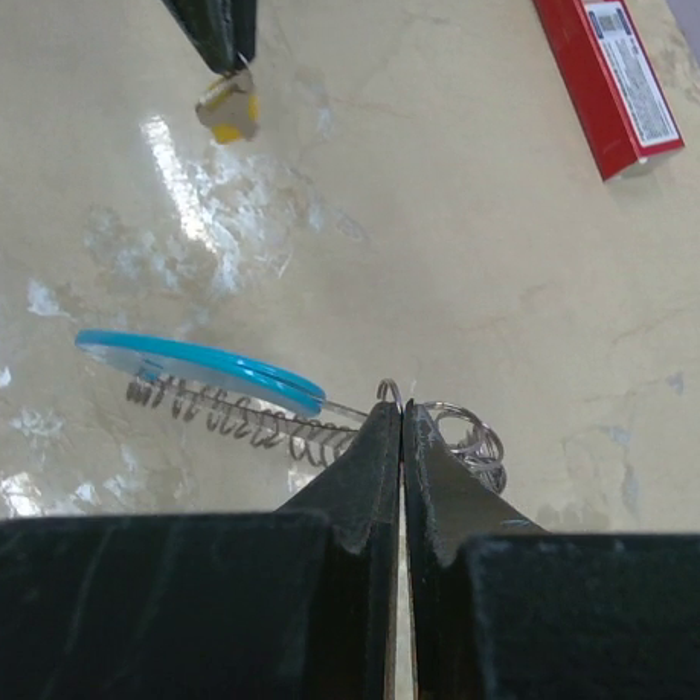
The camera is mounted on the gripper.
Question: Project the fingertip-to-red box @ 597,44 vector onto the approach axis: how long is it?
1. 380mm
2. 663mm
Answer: 1. 380mm

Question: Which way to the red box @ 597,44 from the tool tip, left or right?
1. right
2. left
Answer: 1. right

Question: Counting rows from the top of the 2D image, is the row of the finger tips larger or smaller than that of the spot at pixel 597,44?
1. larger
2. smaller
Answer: 1. larger

